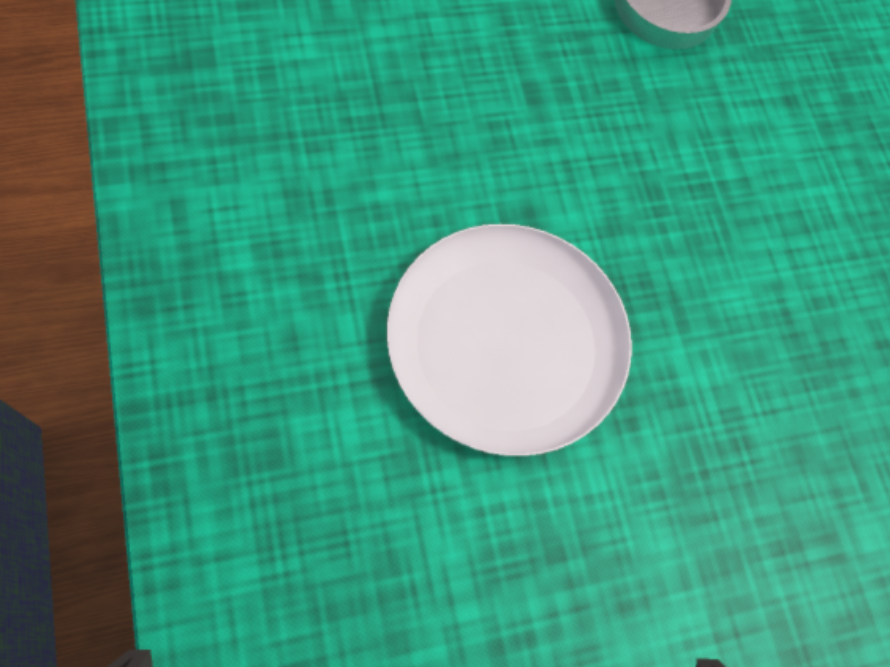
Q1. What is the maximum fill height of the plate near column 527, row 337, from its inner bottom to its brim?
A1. 14mm.

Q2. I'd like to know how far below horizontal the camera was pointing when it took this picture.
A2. 68°.

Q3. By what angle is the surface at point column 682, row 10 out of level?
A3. 0°.

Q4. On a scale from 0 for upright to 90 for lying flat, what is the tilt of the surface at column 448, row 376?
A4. 90°.

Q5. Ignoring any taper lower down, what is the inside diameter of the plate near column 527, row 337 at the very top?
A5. 130mm.

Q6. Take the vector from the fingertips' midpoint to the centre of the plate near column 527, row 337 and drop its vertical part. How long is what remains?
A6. 175mm.

